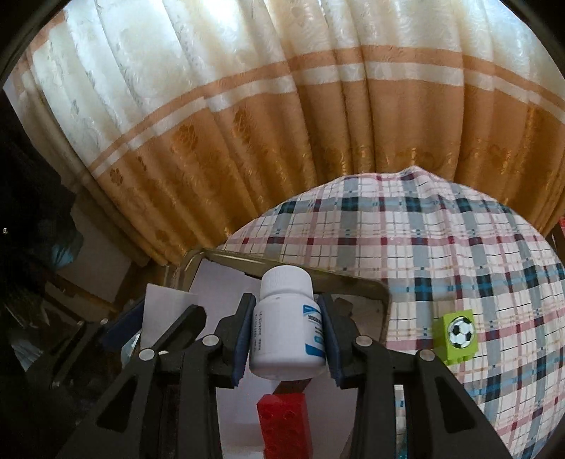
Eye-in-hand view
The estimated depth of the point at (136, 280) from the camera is 1128 millimeters.
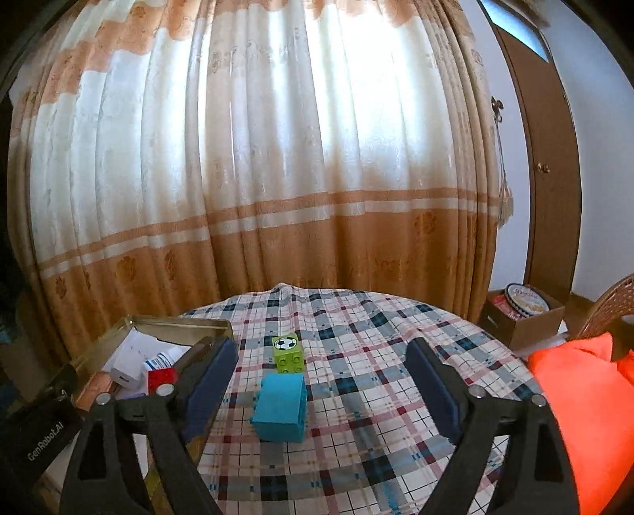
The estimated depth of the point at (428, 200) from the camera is 715 millimeters.
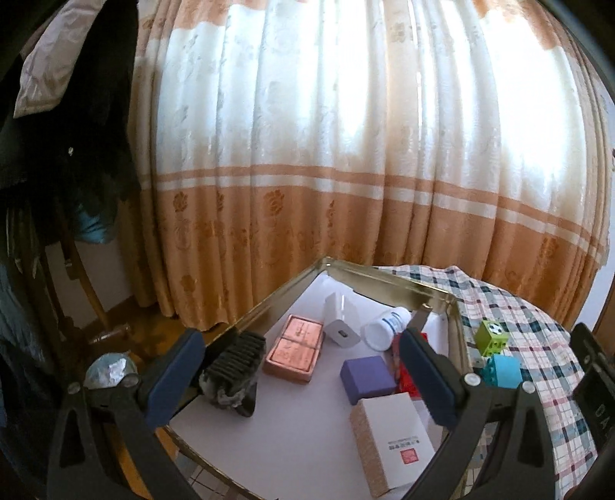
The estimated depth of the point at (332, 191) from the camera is 595 millimeters.
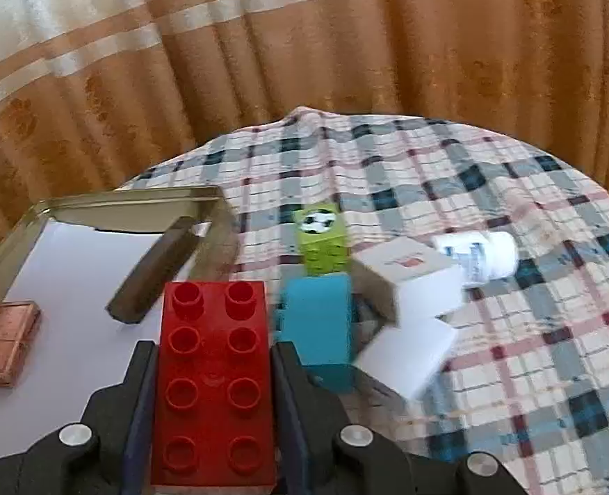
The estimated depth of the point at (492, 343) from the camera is 233 millimeters.
